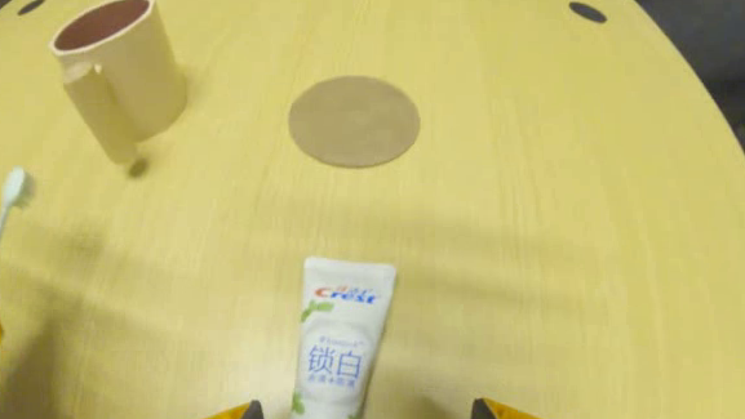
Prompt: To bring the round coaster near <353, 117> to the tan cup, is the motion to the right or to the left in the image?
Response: Left

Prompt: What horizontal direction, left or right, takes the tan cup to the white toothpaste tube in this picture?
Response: Right

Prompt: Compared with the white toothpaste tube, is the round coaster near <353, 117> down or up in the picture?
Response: Up

